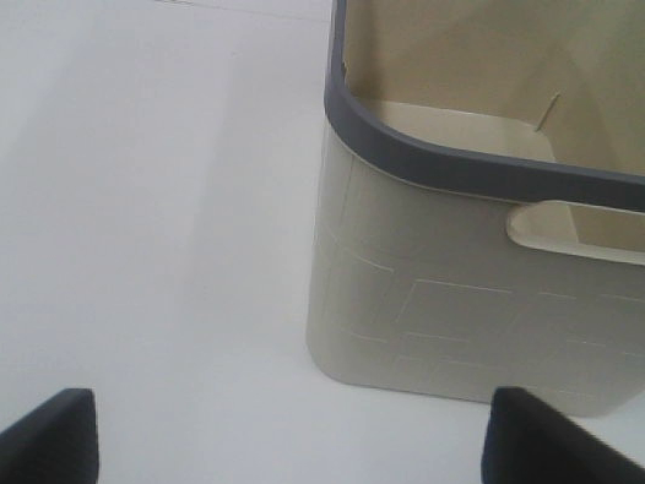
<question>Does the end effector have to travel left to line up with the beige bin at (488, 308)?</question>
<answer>No</answer>
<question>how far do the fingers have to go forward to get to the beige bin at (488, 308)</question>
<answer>Estimated 6.8 inches.</answer>
